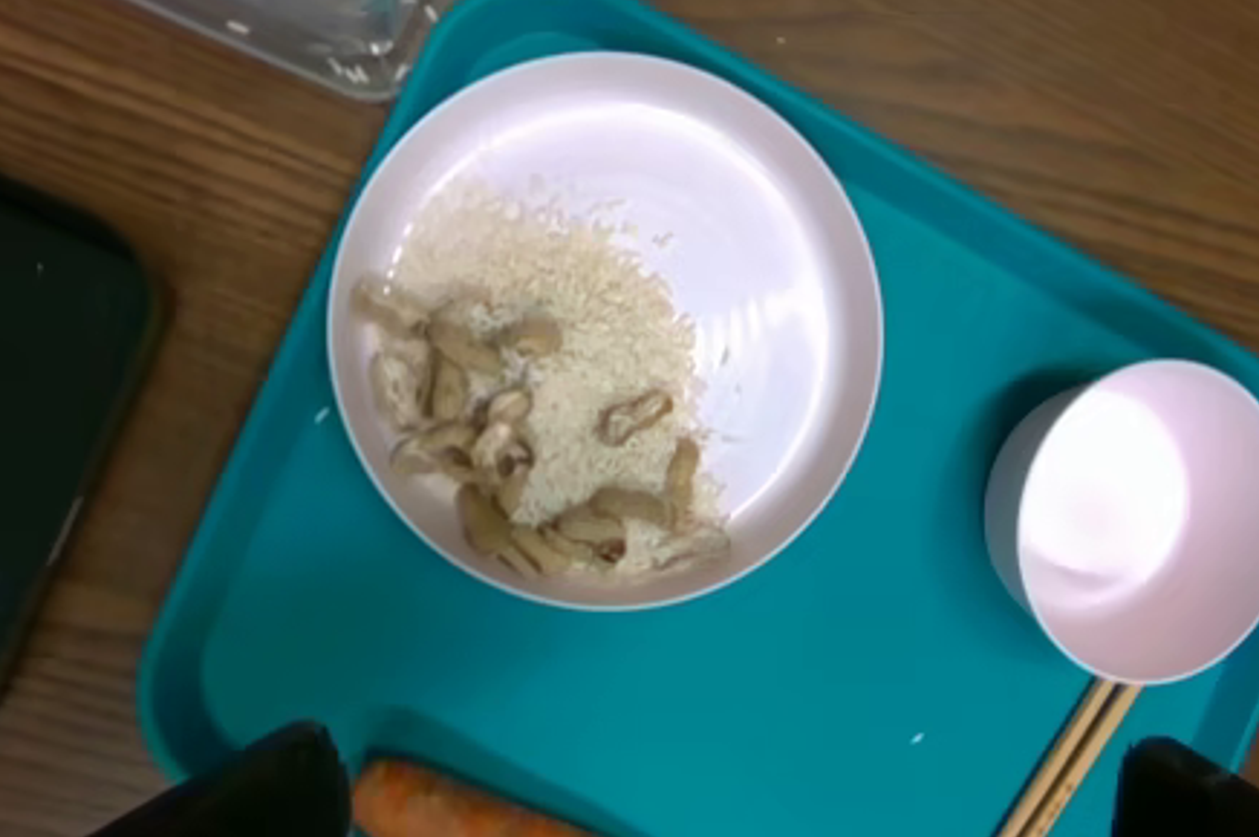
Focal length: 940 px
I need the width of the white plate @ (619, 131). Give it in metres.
roughly 0.186 m

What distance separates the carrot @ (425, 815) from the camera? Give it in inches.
Around 12.0 in.

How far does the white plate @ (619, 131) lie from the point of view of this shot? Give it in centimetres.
I'd say 32.1 cm.

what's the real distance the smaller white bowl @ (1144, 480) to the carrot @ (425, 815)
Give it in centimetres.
Looks like 30.1 cm.

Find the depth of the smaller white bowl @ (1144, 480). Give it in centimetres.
38.6 cm.

